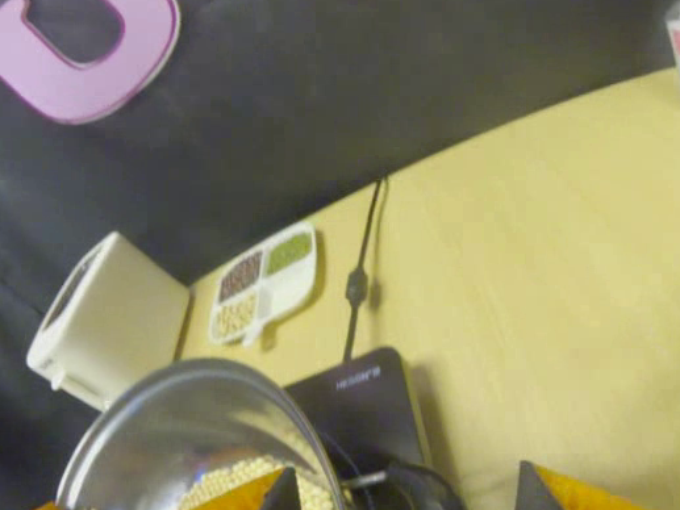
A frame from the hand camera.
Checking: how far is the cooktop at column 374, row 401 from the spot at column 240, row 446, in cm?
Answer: My estimate is 11.1 cm.
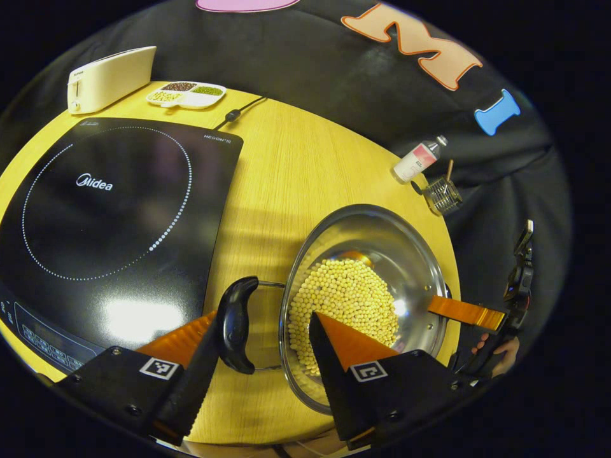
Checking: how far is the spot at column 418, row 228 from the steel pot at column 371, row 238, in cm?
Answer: My estimate is 25.4 cm.
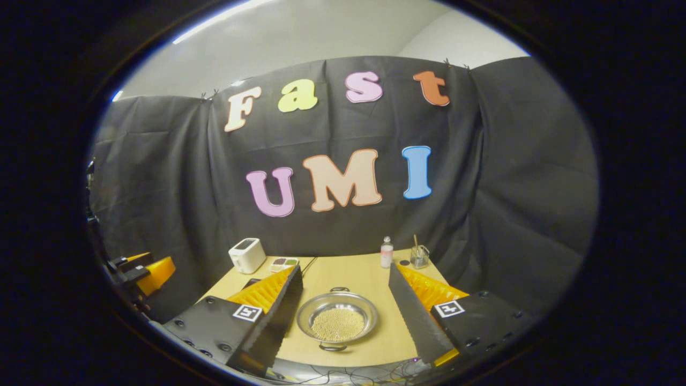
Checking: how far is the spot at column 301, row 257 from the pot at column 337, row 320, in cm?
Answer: My estimate is 58.9 cm.
